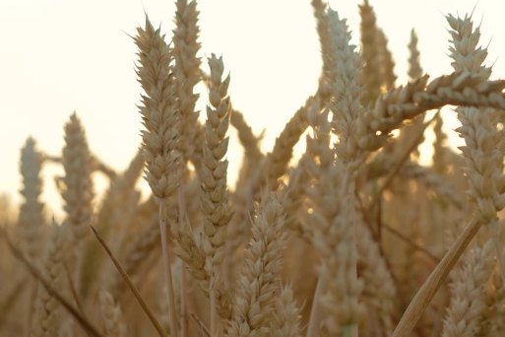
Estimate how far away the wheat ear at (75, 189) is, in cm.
70.8
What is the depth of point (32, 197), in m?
0.749
